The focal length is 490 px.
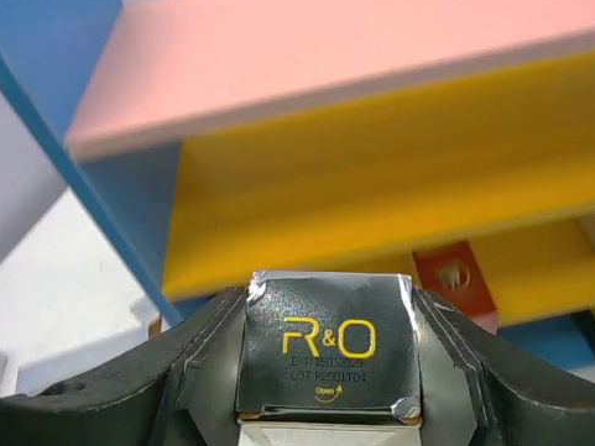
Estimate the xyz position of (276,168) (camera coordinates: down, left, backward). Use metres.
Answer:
(-0.047, 0.018, -0.427)

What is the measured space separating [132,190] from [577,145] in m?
0.338

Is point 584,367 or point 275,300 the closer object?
point 275,300

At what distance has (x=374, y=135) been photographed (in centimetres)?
43.2

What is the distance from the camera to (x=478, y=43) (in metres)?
0.259

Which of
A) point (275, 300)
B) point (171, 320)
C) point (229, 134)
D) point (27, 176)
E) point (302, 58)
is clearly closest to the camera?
point (275, 300)

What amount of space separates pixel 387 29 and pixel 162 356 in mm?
255

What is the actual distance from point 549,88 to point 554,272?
0.170 meters

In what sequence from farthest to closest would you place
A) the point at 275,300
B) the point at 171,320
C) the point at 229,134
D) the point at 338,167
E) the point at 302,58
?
the point at 229,134, the point at 338,167, the point at 171,320, the point at 302,58, the point at 275,300

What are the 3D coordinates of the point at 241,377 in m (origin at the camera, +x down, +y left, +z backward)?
(0.037, 0.013, -0.118)

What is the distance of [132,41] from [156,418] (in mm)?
323

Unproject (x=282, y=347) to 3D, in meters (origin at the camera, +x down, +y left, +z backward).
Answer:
(0.031, 0.004, -0.122)

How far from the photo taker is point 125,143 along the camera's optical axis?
0.274 meters

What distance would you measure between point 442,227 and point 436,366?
9.54 inches

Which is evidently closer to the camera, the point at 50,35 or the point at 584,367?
the point at 50,35

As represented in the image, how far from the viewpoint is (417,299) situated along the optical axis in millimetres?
131

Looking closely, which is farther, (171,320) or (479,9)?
(171,320)

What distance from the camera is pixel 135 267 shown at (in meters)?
0.335

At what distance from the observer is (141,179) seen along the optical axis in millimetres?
362

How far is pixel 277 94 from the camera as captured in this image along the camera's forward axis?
263 mm

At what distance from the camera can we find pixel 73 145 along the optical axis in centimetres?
27.0

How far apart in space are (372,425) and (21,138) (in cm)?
97.2

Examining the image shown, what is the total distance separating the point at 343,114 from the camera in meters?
0.460
